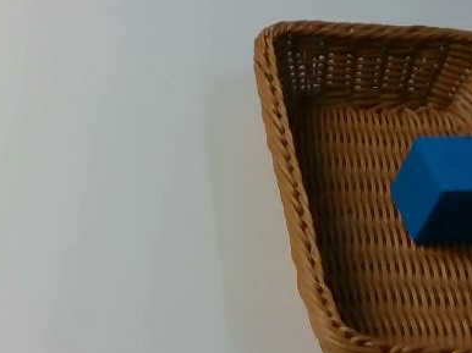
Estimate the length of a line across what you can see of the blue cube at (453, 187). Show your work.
Real size: about 7.1 cm
Edges: (453, 136), (453, 243)
Apparent size = 243 - 136 = 107 px
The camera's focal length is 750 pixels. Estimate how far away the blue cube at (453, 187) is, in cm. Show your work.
Distance from the camera = focal length * real size / apparent size = 750 * 7.1 / 107 = 49.8 cm
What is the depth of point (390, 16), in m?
0.71
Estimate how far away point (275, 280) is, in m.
0.49
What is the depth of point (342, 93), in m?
0.60
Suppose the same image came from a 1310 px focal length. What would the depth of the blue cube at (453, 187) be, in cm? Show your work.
Distance from the camera = focal length * real size / apparent size = 1310 * 7.1 / 107 = 86.9 cm
